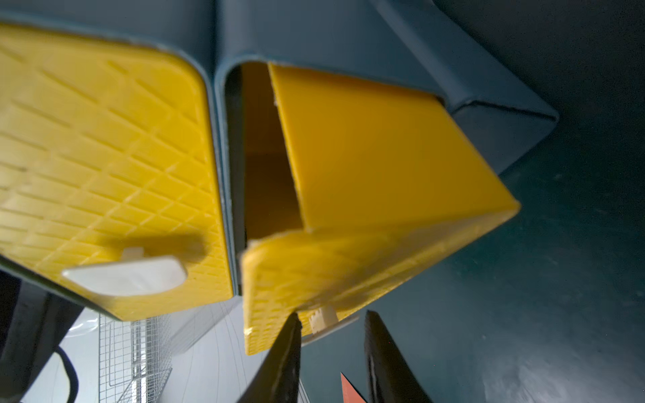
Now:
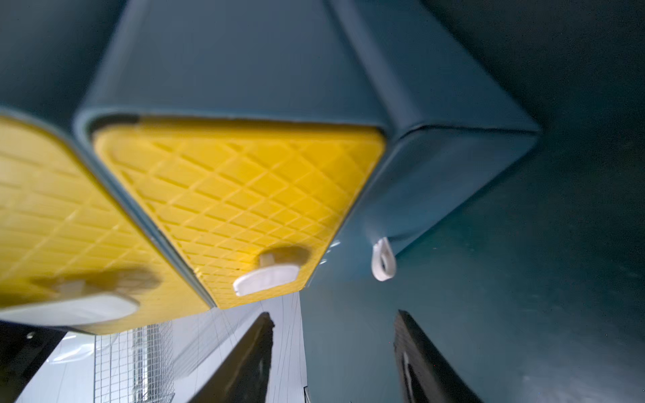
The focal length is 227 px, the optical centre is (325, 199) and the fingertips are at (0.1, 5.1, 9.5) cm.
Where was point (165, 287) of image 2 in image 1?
[206, 263]
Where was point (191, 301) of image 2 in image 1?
[220, 285]
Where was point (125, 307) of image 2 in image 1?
[177, 276]
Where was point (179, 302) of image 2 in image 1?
[209, 285]
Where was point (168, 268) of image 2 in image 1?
[220, 239]
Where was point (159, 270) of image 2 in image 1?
[211, 240]
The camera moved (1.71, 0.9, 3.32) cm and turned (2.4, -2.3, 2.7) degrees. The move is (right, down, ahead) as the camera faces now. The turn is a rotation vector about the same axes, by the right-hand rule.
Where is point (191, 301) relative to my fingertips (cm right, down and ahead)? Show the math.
Match in image 1: (220, 285)
Lens distortion: small
Without the rotation = (220, 285) rotated by (-2.4, 2.3, -2.7) degrees = (234, 299)
Shift in x = 234 - 191 = 43 px
Pixels from centre = 234 - 325 = -91 px
Depth = (focal length × move right - pixels from centre × move ahead) / shift = (227 × 1.71 - (-91) × 3.32) / 43 = (388.17 - (-302.12)) / 43 = 690.29 / 43 = 16.1 cm
Right of the camera ≈ -9.6 cm
Down from the camera ≈ 6.8 cm
From the fingertips = (right, down, depth) - fingertips = (-9.6, 6.8, 16.1) - (0.1, 5.1, 9.5) = (-9.7, 1.7, 6.6) cm
If I closed now, would that point be between the fingertips? no
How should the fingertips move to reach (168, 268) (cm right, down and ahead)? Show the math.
Match in image 1: (220, 239)
Lens distortion: small
Without the rotation = (220, 239) rotated by (-2.4, 2.3, -2.7) degrees = (232, 253)
Shift in x = 232 - 168 = 64 px
Pixels from centre = 232 - 325 = -93 px
Depth = (focal length × move right - pixels from centre × move ahead) / shift = (227 × 1.71 - (-93) × 3.32) / 64 = (388.17 - (-308.76)) / 64 = 696.93 / 64 = 10.9 cm
Right of the camera ≈ -7.6 cm
Down from the camera ≈ 3.1 cm
From the fingertips = (right, down, depth) - fingertips = (-7.6, 3.1, 10.9) - (0.1, 5.1, 9.5) = (-7.7, -2.0, 1.4) cm
If I closed now, would that point be between the fingertips? no
